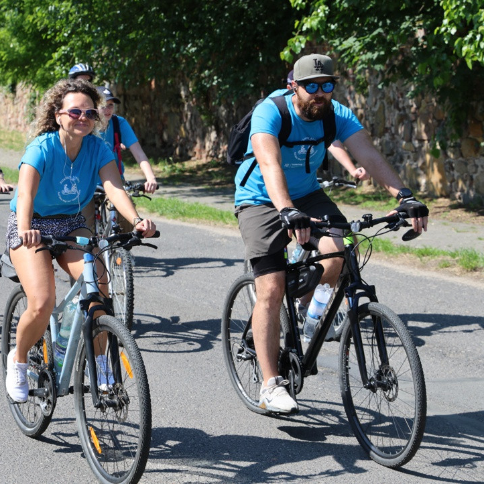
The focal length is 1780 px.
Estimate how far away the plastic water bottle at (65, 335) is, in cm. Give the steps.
Endpoints: (77, 295), (56, 372)
True size ≈ 39.8 cm
Size in pixels = √((77 - 56)² + (372 - 295)²) = 80 px
Depth = focal length · true size / size in pixels = 1780 · 39.8 / 80 = 885.5 cm
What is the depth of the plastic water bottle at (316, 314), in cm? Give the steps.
Endpoints: (324, 283), (326, 339)
True size ≈ 30.7 cm
Size in pixels = √((326 - 324)² + (339 - 283)²) = 56 px
Depth = focal length · true size / size in pixels = 1780 · 30.7 / 56 = 975.8 cm
